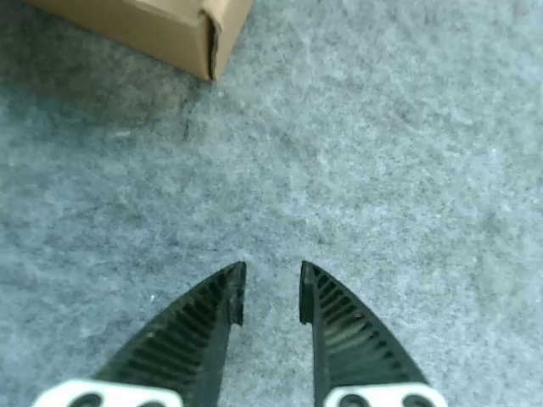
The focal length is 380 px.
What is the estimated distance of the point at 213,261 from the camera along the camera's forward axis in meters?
0.13

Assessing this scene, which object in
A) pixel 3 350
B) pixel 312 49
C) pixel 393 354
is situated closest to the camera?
pixel 393 354

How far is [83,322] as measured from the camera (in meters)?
0.12

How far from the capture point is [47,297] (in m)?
0.12

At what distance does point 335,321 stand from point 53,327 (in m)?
0.09

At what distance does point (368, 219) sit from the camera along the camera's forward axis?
0.14 metres

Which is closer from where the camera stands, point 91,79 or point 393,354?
point 393,354

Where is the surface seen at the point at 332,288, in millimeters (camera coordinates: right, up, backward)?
(15, -25, -111)

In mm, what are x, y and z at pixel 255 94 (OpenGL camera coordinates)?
(-9, 40, -140)

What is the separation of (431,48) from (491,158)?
0.05m

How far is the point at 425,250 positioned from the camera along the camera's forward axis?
0.14 meters

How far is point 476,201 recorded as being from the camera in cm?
14.8

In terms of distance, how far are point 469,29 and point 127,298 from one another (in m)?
0.17

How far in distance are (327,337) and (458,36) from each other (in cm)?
13.2

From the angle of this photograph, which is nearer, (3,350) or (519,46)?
(3,350)

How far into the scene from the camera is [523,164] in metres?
0.15

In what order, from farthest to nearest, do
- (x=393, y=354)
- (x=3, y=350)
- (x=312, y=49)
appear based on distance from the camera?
1. (x=312, y=49)
2. (x=3, y=350)
3. (x=393, y=354)

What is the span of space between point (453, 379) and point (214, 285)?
0.317 feet

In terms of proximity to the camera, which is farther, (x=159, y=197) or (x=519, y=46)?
(x=519, y=46)

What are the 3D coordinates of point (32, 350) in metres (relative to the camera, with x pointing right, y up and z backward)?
(-0.078, -0.046, -0.121)

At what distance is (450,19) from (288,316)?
133 millimetres

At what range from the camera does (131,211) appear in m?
0.13

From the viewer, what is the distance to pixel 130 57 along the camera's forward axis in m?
0.14
